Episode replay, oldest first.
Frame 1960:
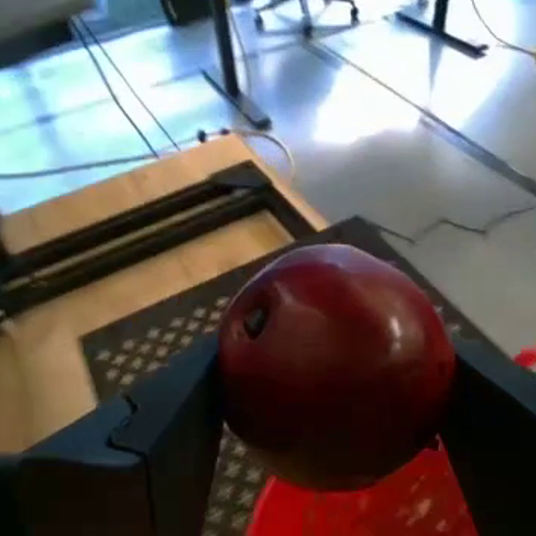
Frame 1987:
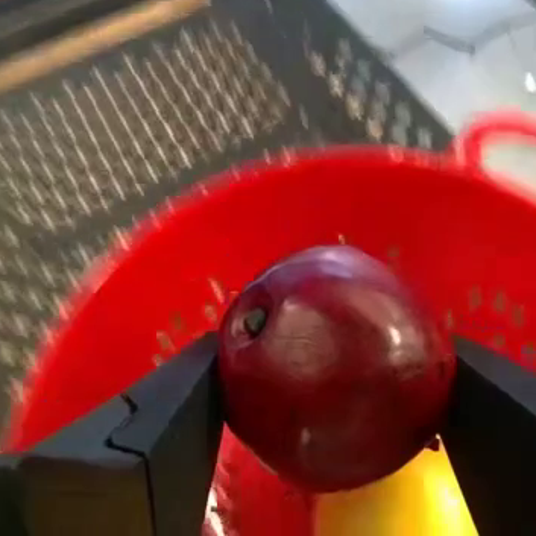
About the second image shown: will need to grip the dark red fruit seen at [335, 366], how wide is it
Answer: 42 millimetres
